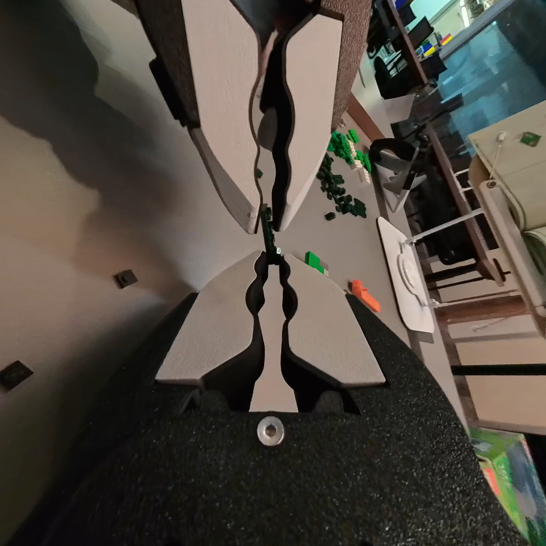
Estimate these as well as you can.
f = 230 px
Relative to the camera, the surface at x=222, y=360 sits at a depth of 6.8 centimeters.
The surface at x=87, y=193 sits 13.2 centimeters from the camera.
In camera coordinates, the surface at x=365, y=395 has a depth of 6.0 centimeters.
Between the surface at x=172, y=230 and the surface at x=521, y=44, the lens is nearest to the surface at x=172, y=230.
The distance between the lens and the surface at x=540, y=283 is 31.3 centimeters.
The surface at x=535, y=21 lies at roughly 337.0 centimeters from the camera.
